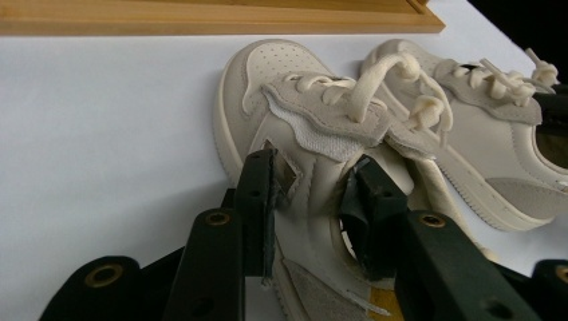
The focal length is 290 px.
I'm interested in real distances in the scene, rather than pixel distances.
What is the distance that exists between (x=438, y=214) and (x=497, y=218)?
0.16 metres

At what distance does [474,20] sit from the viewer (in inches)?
16.04

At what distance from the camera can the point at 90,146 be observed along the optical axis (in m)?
0.13

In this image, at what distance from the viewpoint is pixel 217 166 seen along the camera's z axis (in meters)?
0.15

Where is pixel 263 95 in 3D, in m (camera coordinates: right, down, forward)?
(-0.008, -0.027, 0.123)

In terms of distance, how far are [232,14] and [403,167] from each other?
0.16 meters

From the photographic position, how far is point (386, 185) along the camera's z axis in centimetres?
8.2

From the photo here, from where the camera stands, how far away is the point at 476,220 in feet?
0.63

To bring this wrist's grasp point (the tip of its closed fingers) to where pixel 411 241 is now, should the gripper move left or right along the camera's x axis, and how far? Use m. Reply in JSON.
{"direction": "right", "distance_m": 0.019}

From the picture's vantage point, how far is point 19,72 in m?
0.14

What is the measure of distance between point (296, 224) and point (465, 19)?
0.45 m

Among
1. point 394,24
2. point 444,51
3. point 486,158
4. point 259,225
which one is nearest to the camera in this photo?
point 259,225

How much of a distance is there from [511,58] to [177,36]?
1.384ft

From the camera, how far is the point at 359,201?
0.09 m

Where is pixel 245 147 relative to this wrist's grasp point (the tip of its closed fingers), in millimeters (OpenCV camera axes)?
(-27, -12, 17)

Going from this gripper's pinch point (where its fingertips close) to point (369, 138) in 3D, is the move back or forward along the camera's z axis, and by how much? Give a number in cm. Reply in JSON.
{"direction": "back", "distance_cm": 1.9}

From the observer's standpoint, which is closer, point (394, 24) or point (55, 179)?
point (55, 179)

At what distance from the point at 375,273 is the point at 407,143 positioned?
0.05m

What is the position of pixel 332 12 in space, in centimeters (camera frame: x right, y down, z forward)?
(4.4, -13.0, 25.4)

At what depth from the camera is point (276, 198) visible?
101mm

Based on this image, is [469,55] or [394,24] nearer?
[394,24]

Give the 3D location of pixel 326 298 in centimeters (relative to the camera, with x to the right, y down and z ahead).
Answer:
(1.4, 4.4, 9.2)

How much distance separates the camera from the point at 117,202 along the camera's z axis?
12.2 cm

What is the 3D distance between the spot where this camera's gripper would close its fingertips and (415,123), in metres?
0.05

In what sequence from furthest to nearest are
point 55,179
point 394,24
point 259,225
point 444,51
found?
point 444,51, point 394,24, point 55,179, point 259,225

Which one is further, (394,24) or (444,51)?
(444,51)
